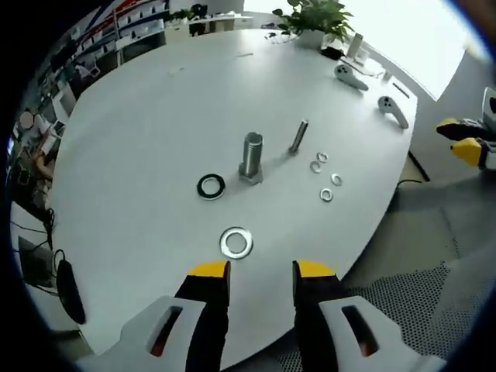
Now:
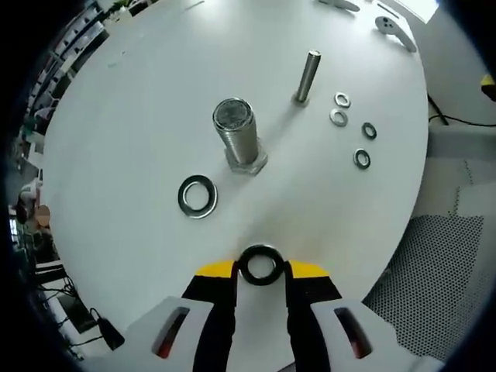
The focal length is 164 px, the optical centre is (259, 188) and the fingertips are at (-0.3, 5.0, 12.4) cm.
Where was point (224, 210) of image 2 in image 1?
[227, 200]
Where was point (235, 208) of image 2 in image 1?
[233, 201]
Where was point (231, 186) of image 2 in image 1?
[235, 187]
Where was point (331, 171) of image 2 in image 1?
[301, 197]
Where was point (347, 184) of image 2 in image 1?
[312, 209]
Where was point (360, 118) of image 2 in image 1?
[332, 172]
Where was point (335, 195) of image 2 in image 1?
[301, 213]
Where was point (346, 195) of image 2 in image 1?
[309, 215]
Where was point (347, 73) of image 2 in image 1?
[334, 140]
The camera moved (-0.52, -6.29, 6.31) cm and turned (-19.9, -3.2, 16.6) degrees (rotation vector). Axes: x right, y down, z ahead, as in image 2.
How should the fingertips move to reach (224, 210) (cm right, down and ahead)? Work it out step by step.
In image 1: (227, 200)
Lens distortion: small
With the camera's turn undone = (227, 200) rotated by (19.9, 3.2, -16.6) degrees = (232, 151)
Shift in y = 151 - 210 = -59 px
Pixels from centre = 151 - 188 = -37 px
Depth = (focal length × move down - pixels from centre × move ahead) / shift = (164 × (-6.29) - (-37) × 6.31) / (-59) = (-1031.56 - (-233.47)) / (-59) = -798.09 / (-59) = 13.5 cm
Right of the camera = (x - centre x) × depth / focal length = (224 - 259) × 13.5 / 164 = -2.9 cm
Down from the camera = (y - centre y) × depth / focal length = (210 - 188) × 13.5 / 164 = 1.8 cm
From the fingertips = (right, down, depth) - fingertips = (-2.9, 1.8, 13.5) - (-0.3, 5.0, 12.4) = (-2.6, -3.2, 1.1) cm
Would the fingertips close on that exact spot? no
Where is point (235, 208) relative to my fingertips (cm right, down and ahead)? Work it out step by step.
In image 1: (233, 201)
Lens distortion: small
With the camera's turn undone = (233, 201) rotated by (19.9, 3.2, -16.6) degrees = (238, 150)
Shift in y = 150 - 208 = -58 px
Pixels from centre = 150 - 188 = -38 px
Depth = (focal length × move down - pixels from centre × move ahead) / shift = (164 × (-6.29) - (-38) × 6.31) / (-58) = (-1031.56 - (-239.78)) / (-58) = -791.78 / (-58) = 13.7 cm
Right of the camera = (x - centre x) × depth / focal length = (235 - 259) × 13.7 / 164 = -2.0 cm
Down from the camera = (y - centre y) × depth / focal length = (208 - 188) × 13.7 / 164 = 1.7 cm
From the fingertips = (right, down, depth) - fingertips = (-2.0, 1.7, 13.7) - (-0.3, 5.0, 12.4) = (-1.7, -3.3, 1.3) cm
Would the fingertips close on that exact spot? no
